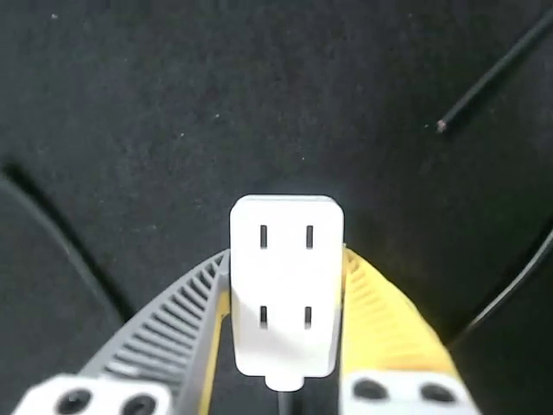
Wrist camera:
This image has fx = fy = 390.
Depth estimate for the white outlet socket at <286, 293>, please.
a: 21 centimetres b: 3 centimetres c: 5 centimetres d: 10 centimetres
d
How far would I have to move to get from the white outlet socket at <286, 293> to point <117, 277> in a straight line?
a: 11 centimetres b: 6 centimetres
b
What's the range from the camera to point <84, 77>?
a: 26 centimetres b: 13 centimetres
b
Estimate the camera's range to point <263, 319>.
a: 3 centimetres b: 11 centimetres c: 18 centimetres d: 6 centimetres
b
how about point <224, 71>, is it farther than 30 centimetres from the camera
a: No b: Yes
a
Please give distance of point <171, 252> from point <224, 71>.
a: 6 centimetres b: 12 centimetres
a
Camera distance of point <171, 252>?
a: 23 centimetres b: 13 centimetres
b
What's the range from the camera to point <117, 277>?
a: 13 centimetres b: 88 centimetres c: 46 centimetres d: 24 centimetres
a
